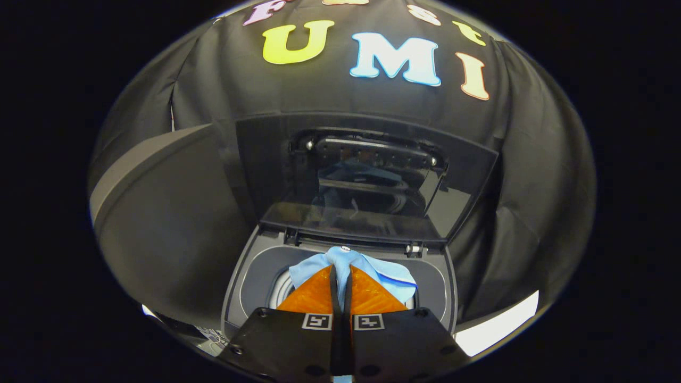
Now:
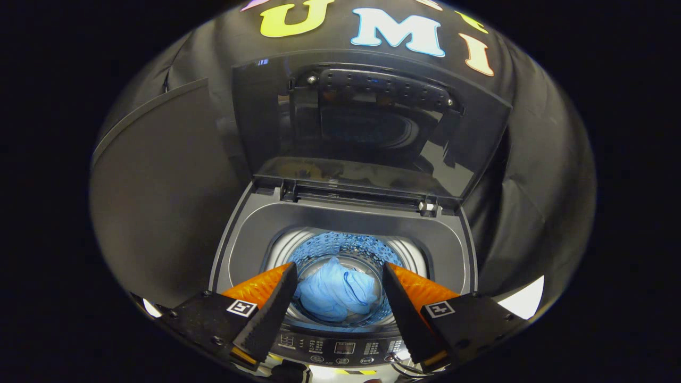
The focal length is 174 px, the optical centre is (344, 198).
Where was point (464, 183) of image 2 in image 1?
[451, 224]
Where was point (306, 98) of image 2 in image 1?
[305, 160]
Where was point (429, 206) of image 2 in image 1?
[415, 249]
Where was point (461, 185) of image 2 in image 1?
[447, 226]
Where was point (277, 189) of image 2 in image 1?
[281, 234]
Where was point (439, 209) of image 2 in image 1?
[425, 251]
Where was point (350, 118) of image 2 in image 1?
[344, 178]
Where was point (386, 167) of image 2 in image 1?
[376, 217]
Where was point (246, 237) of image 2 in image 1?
[254, 272]
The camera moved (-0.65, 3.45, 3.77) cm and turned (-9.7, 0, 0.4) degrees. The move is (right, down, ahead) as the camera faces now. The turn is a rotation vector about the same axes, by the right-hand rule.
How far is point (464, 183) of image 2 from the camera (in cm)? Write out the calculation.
Match in image 1: (451, 224)
Lens distortion: too large to triangulate
Depth ≈ 21.7 cm
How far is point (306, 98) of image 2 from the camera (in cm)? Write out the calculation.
Match in image 1: (305, 160)
Lens distortion: too large to triangulate
Depth ≈ 14.8 cm
